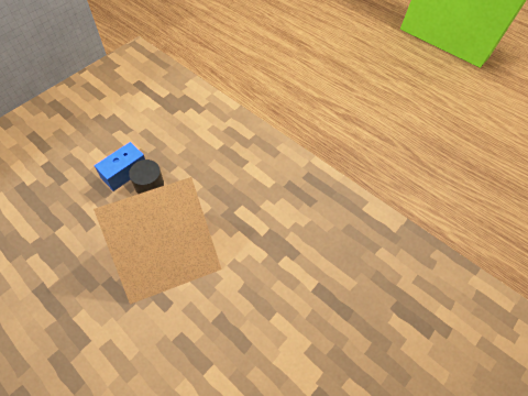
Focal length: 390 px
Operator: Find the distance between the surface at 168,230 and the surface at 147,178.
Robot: 0.11 meters.
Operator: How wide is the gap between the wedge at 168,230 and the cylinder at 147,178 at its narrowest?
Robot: 0.05 meters.
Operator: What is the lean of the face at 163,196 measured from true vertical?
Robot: 49°.
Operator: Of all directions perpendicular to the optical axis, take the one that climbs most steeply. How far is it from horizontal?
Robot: 32°.
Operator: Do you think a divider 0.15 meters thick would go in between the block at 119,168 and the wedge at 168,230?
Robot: No.
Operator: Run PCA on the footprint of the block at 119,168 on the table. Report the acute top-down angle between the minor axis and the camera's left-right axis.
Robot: 40°.
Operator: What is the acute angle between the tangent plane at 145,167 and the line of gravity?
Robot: 90°.
